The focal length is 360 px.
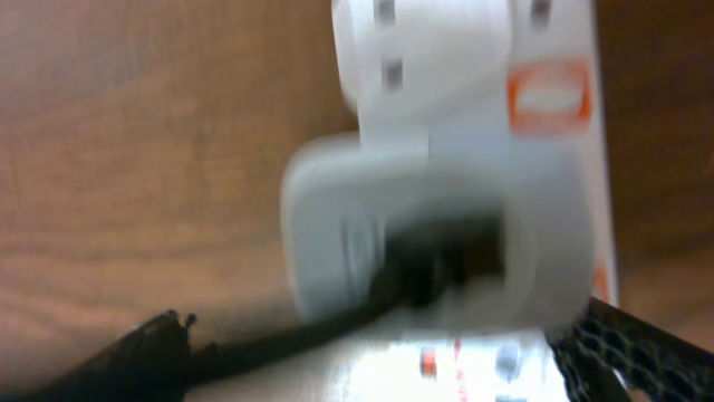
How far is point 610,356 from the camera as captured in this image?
6.6 centimetres

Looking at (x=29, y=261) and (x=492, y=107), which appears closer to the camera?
(x=492, y=107)

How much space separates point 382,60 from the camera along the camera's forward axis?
10.1 centimetres

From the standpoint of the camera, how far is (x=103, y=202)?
185 millimetres

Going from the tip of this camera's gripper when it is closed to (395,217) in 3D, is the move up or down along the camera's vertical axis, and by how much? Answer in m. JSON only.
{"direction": "up", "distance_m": 0.031}

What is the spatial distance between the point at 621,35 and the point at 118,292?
239 millimetres

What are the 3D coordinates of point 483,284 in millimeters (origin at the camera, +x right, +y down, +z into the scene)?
(26, 17, 72)

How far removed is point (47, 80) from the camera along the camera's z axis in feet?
0.627

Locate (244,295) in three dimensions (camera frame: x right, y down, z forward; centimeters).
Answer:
(-4.8, 4.3, 16.0)

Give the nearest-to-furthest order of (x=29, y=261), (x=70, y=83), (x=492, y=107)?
(x=492, y=107) → (x=70, y=83) → (x=29, y=261)

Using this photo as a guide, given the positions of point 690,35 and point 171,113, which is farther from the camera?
point 171,113

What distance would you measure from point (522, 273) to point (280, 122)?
0.109m

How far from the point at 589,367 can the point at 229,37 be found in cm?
16.2

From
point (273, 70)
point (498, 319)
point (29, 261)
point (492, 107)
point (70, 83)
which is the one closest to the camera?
point (498, 319)

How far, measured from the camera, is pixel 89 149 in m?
0.185

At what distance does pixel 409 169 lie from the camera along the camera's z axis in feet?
0.245

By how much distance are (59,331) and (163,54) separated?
171 mm

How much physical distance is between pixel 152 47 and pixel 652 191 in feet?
0.666

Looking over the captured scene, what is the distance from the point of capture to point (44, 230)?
0.669ft

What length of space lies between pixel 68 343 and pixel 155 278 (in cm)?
8.4

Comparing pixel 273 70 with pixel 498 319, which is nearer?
pixel 498 319

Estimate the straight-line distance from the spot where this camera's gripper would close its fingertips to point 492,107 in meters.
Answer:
0.070

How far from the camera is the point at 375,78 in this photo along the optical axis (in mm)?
102

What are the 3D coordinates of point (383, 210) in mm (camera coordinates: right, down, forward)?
(6, 2, 76)

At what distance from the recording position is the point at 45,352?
214 mm

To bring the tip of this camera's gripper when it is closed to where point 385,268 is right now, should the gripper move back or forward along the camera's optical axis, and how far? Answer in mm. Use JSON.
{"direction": "back", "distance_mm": 17}

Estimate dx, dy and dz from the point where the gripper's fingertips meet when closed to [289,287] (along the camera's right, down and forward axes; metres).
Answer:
(-0.027, 0.002, 0.057)
